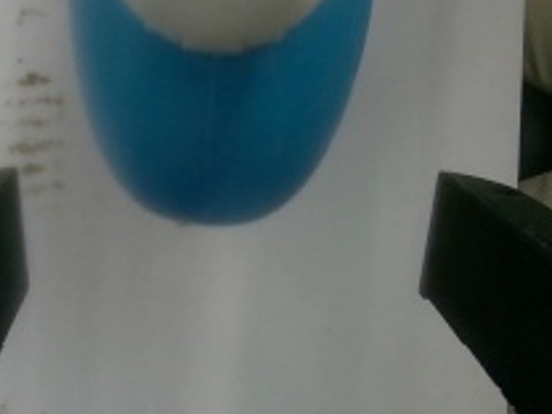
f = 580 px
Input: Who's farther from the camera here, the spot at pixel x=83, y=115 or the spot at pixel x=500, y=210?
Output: spot at pixel x=83, y=115
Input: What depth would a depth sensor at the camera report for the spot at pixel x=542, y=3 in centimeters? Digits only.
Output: 44.1
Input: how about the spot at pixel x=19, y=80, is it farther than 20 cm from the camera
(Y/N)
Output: Y.
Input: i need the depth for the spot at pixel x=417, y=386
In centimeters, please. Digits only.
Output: 30.7
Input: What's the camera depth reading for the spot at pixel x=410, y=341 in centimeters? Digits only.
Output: 30.4
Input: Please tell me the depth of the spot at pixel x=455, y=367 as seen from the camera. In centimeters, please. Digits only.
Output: 30.8
